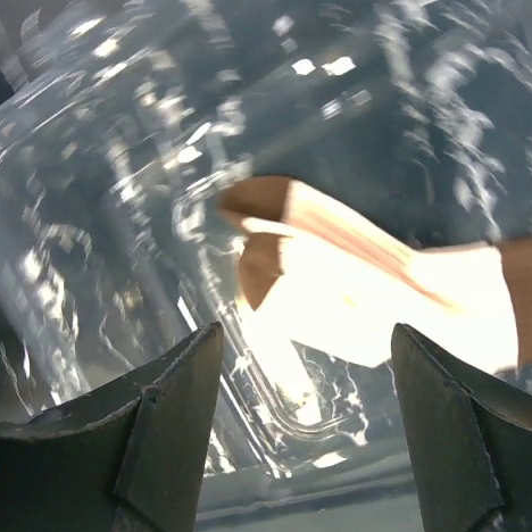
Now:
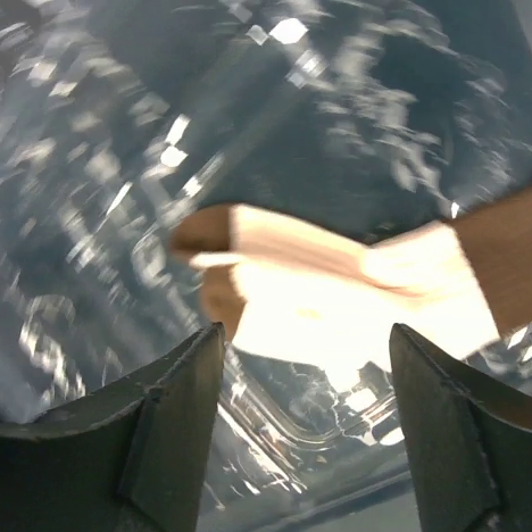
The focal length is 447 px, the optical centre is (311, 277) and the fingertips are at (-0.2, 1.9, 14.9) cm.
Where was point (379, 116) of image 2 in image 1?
[455, 132]
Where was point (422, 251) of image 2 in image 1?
[465, 266]
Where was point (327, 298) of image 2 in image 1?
[365, 289]
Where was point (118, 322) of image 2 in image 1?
[136, 269]
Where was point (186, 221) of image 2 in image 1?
[241, 184]
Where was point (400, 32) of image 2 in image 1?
[496, 61]
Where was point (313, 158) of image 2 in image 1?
[381, 155]
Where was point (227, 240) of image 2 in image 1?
[280, 211]
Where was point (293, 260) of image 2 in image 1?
[341, 246]
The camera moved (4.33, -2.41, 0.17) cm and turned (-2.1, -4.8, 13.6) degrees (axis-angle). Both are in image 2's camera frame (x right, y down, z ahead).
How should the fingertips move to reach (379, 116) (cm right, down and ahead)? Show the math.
In image 1: (455, 132)
Lens distortion: small
Without the rotation = (455, 132) rotated by (2.1, 4.8, -13.6) degrees = (457, 74)
Shift in x = 457 − 379 = 78 px
Pixels from centre = 457 − 311 = 146 px
Depth = (focal length × move right − pixels from centre × move ahead) / shift = (447 × 4.33 − 146 × 0.17) / 78 = (1935.51 − 24.82) / 78 = 1910.69 / 78 = 24.5 cm
Right of the camera = (x − centre x) × depth / focal length = (379 − 311) × 24.5 / 447 = 3.7 cm
Down from the camera = (y − centre y) × depth / focal length = (116 − 277) × 24.5 / 447 = -8.8 cm
Offset = (right, down, depth) − fingertips = (3.7, -8.8, 24.5) − (-0.2, 1.9, 14.9) = (3.9, -10.7, 9.6) cm
Is that point where the fingertips would close? no
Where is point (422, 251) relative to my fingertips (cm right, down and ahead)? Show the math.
In image 1: (465, 266)
Lens distortion: small
Without the rotation = (465, 266) rotated by (2.1, 4.8, -13.6) degrees = (499, 207)
Shift in x = 499 − 422 = 77 px
Pixels from centre = 499 − 311 = 188 px
Depth = (focal length × move right − pixels from centre × move ahead) / shift = (447 × 4.33 − 188 × 0.17) / 77 = (1935.51 − 31.96) / 77 = 1903.55 / 77 = 24.7 cm
Right of the camera = (x − centre x) × depth / focal length = (422 − 311) × 24.7 / 447 = 6.1 cm
Down from the camera = (y − centre y) × depth / focal length = (251 − 277) × 24.7 / 447 = -1.4 cm
Offset = (right, down, depth) − fingertips = (6.1, -1.4, 24.7) − (-0.2, 1.9, 14.9) = (6.3, -3.3, 9.8) cm
Is that point where the fingertips would close? no
